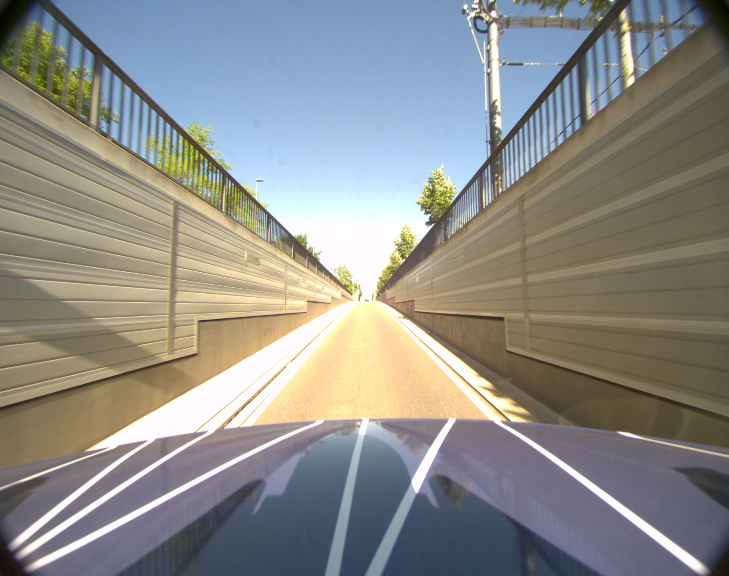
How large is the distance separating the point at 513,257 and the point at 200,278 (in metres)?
4.88

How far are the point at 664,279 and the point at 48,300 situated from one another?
4868 mm

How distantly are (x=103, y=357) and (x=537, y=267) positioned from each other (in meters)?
4.96

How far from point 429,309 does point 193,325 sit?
6.81m

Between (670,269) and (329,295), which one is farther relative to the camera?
(329,295)

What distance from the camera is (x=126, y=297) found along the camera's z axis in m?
2.92

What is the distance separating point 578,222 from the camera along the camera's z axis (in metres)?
2.52

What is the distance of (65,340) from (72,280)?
55 cm

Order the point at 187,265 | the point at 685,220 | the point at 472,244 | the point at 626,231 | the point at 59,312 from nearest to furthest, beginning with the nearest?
1. the point at 685,220
2. the point at 626,231
3. the point at 59,312
4. the point at 187,265
5. the point at 472,244

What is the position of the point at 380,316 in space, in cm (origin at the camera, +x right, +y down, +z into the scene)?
(88, 155, 1542)

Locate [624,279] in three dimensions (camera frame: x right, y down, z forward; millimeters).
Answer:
(2115, -94, 2096)

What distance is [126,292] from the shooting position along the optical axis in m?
2.92

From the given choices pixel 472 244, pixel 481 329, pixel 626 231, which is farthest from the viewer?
pixel 472 244

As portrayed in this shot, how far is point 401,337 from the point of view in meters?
8.79

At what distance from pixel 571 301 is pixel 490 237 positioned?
1983mm

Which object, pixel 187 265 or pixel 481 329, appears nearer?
pixel 187 265

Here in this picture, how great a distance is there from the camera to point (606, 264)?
225 cm

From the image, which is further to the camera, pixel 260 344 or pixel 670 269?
pixel 260 344

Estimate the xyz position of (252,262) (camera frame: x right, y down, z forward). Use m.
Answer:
(-2.71, -0.68, 6.11)

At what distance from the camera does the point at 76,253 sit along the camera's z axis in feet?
7.93

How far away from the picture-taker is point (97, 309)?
2.60 meters

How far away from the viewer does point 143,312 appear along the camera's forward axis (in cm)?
313

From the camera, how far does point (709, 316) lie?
1.59 m
